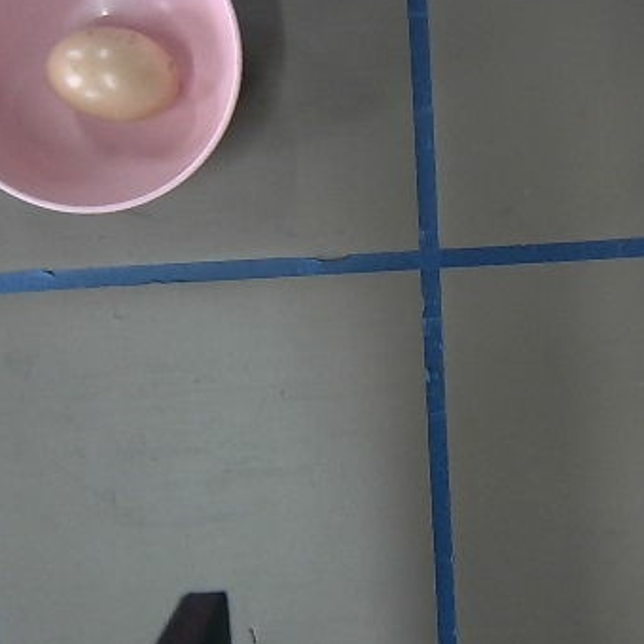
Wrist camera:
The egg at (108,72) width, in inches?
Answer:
Close to 2.3 inches.
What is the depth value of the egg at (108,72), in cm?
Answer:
It's 40.6 centimetres away.
